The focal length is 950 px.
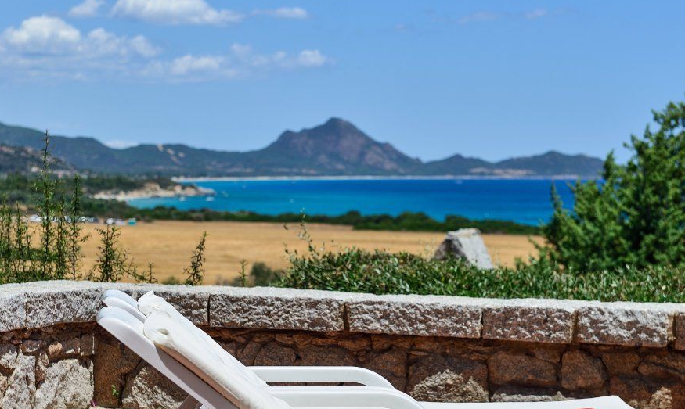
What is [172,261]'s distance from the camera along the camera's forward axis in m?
23.0

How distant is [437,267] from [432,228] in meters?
33.8

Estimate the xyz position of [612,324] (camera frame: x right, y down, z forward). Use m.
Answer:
(1.55, 0.69, 5.55)

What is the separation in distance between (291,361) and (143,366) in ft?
3.15

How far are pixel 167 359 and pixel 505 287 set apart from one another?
157 inches

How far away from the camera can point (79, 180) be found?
726 cm

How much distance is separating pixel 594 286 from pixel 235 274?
15.5 m

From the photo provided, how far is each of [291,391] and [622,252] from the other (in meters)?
8.85

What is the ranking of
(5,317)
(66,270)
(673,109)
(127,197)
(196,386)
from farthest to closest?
(127,197) > (673,109) > (66,270) > (5,317) > (196,386)

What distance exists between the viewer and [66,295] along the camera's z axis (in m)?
5.71

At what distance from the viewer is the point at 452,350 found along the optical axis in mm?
5780

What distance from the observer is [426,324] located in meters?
5.67

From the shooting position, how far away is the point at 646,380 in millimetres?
5674

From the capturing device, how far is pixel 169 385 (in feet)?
19.7

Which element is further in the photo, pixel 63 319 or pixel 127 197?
pixel 127 197

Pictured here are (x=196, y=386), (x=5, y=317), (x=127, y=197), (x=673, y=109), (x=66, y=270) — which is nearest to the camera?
(x=196, y=386)

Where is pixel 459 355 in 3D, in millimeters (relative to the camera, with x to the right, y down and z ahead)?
(699, 908, 5770)

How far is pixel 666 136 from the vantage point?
44.1ft

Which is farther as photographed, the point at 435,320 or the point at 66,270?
the point at 66,270

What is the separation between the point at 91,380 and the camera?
6115 mm

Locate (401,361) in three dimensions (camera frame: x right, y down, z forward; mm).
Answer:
(360, 955, 5809)

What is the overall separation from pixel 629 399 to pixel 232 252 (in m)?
23.9
